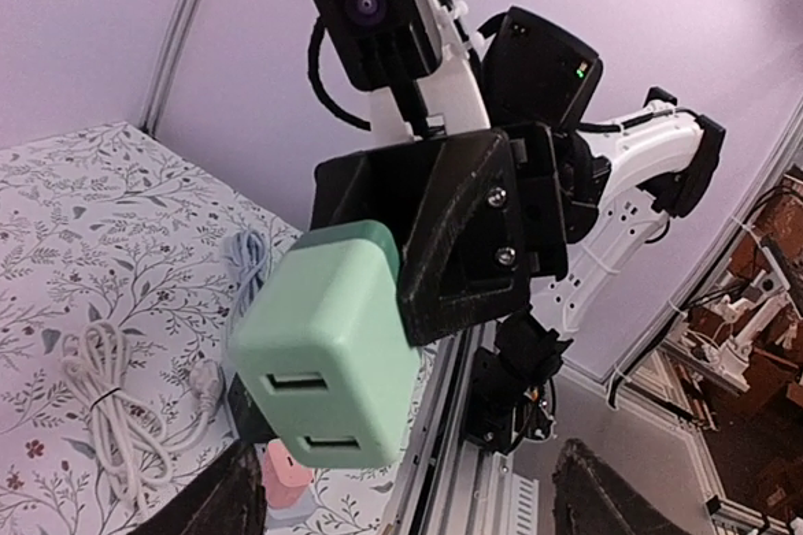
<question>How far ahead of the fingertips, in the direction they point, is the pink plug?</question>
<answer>About 13.3 centimeters</answer>
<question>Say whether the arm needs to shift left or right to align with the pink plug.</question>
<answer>Left</answer>
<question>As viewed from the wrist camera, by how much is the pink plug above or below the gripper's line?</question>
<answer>Down: 20.4 centimeters</answer>
